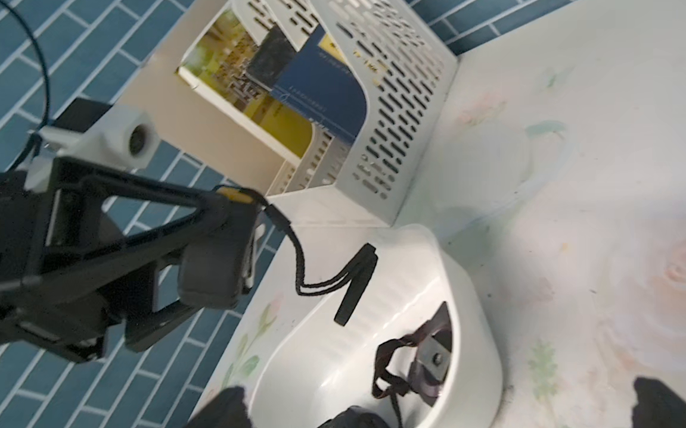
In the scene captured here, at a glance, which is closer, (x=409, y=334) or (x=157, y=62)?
(x=409, y=334)

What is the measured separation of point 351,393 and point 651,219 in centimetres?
30.5

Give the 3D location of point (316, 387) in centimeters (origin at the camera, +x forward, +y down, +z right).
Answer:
(44.9, 16.4, -2.1)

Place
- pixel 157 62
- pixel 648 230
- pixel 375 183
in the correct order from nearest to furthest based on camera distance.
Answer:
pixel 648 230, pixel 375 183, pixel 157 62

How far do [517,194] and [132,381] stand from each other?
70.5 cm

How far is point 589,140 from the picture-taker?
305 millimetres

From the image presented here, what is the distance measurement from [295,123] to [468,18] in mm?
294

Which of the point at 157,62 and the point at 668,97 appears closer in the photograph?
the point at 668,97

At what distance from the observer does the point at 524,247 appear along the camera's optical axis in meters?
0.314

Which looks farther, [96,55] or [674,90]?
[96,55]

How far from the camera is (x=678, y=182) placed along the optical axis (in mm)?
228

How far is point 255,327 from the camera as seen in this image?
2.279 feet

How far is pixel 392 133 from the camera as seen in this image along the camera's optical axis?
503 mm

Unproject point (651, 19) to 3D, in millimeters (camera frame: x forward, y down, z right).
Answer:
(304, -166, 282)

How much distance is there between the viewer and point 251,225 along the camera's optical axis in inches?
9.66

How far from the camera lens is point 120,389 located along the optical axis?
77.3 centimetres

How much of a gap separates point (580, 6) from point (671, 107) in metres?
0.202

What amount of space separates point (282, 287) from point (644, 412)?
626mm

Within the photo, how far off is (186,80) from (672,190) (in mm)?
554

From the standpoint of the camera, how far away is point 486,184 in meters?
0.390

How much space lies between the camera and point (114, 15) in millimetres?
739

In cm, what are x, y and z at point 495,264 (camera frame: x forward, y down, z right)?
(33.1, 4.1, 13.2)

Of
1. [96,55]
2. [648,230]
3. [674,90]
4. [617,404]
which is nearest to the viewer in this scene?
[617,404]
